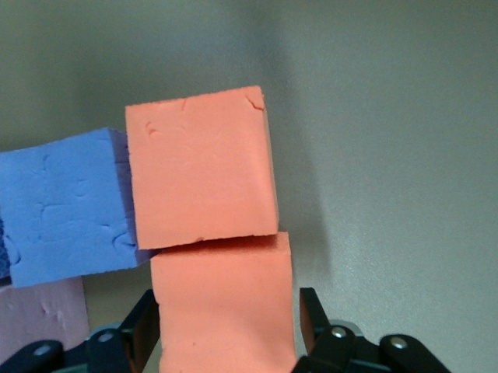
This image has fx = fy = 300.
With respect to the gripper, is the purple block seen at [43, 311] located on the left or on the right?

Easy: left.

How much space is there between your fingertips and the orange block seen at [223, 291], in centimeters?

4.4 cm away.

